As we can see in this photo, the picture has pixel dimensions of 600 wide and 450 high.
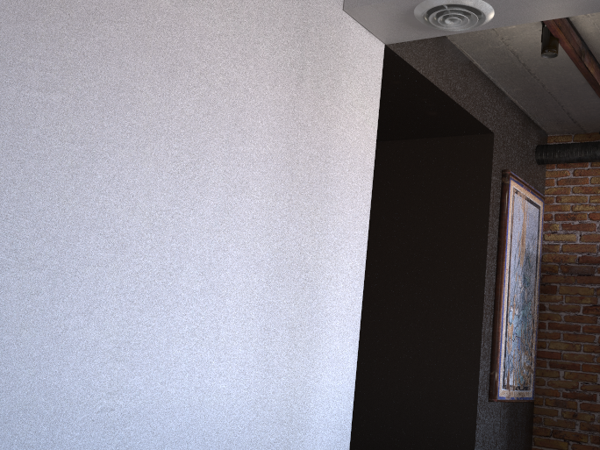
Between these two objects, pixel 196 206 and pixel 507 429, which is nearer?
pixel 196 206

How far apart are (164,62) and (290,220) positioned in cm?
86

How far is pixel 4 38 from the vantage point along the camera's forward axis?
1.96 metres

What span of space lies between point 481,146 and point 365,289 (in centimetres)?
120

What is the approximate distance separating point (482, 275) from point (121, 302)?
9.82 feet

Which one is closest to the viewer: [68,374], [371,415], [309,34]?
[68,374]

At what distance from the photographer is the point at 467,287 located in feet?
15.8

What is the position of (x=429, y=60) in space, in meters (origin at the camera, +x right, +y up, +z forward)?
(0.68, 0.86, 4.10)

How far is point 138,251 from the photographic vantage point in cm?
235

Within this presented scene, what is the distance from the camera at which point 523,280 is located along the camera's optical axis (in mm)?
5205

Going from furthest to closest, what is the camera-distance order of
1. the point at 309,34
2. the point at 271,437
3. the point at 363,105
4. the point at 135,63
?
1. the point at 363,105
2. the point at 309,34
3. the point at 271,437
4. the point at 135,63

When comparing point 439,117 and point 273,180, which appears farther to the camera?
point 439,117

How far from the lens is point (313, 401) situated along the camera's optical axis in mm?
3156

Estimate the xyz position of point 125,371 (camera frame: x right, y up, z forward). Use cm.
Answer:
(-52, -43, 230)

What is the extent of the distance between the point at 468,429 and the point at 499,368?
43cm

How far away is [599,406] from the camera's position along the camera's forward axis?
209 inches

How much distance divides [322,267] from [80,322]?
1.27 metres

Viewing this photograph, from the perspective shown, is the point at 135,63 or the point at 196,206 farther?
the point at 196,206

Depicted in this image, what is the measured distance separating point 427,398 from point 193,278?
2.70 meters

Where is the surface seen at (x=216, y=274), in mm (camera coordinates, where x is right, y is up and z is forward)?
(-286, -167, 2649)

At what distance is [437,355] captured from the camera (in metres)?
4.85

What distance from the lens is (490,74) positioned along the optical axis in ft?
15.7

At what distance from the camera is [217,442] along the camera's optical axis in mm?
2655
